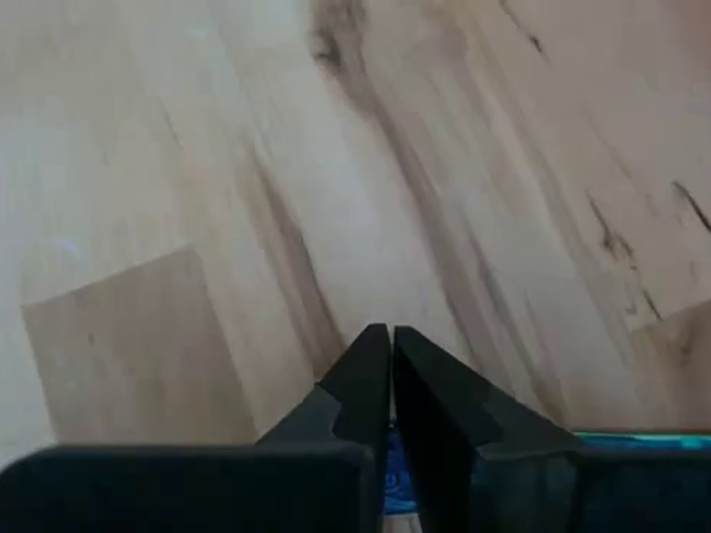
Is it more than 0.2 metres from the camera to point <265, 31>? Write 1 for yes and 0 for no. 0
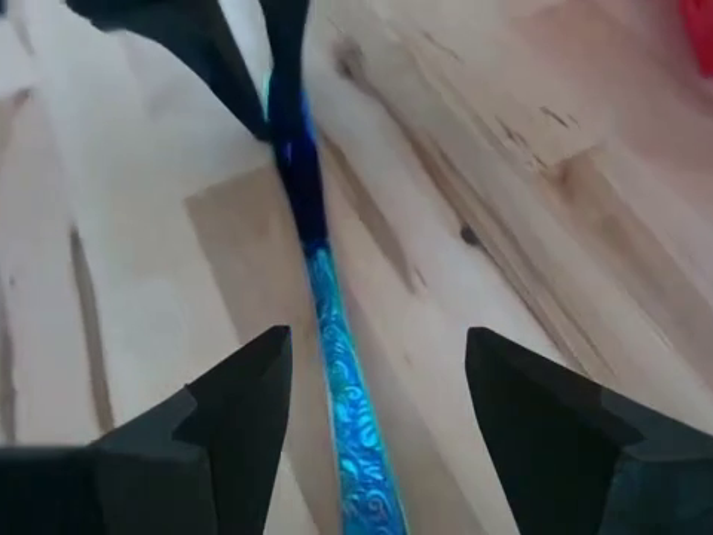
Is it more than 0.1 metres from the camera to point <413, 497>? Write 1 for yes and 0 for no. 1
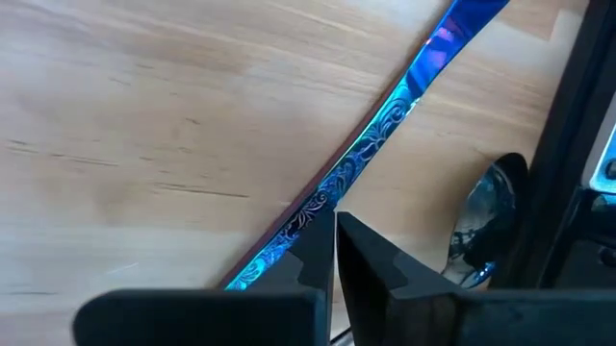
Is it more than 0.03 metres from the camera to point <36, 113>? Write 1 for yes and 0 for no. 1
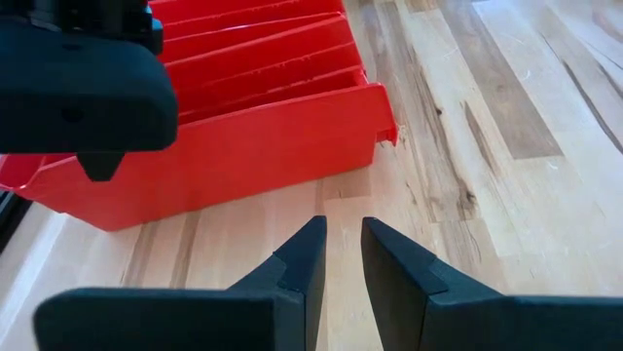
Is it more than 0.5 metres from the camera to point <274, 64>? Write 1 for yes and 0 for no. 0
